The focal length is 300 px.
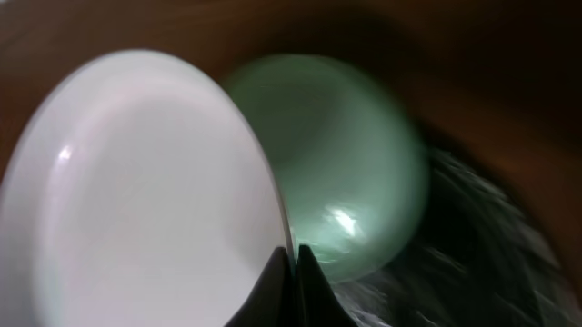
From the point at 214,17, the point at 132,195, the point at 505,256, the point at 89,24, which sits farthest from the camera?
the point at 89,24

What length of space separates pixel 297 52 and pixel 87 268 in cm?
23.4

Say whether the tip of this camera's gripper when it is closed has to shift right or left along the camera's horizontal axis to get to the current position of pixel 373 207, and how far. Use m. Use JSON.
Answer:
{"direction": "right", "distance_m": 0.069}

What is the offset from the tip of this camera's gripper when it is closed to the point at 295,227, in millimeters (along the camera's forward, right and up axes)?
(166, 6, -23)

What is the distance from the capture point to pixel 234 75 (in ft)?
1.00

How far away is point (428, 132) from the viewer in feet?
0.77

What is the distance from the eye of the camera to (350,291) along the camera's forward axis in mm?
249

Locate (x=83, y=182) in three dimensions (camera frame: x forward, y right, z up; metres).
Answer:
(0.146, -0.103, -0.010)

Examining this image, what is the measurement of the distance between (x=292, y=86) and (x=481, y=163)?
16.6 cm

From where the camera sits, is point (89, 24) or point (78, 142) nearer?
point (78, 142)

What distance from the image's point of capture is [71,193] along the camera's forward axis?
14.8cm

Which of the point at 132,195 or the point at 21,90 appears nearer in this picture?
the point at 132,195

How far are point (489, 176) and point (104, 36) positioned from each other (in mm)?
458

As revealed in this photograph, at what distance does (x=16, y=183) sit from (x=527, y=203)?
314 millimetres

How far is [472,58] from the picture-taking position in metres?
0.23

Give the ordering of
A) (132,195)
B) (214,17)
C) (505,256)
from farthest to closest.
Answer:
1. (214,17)
2. (505,256)
3. (132,195)

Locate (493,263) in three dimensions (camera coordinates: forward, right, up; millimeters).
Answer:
(212, 149, -74)

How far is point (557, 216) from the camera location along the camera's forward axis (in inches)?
7.93

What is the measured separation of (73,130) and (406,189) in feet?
0.72

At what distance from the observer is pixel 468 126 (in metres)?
0.22

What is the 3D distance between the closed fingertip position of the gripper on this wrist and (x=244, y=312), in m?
0.04

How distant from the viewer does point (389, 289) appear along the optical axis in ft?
0.78

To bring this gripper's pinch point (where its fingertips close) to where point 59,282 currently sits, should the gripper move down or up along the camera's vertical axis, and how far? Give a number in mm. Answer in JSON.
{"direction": "down", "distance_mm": 25}

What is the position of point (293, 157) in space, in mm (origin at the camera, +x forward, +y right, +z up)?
(264, 4, 4)

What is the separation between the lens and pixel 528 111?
210mm

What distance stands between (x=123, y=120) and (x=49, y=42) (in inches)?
16.70

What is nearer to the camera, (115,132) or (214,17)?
(115,132)
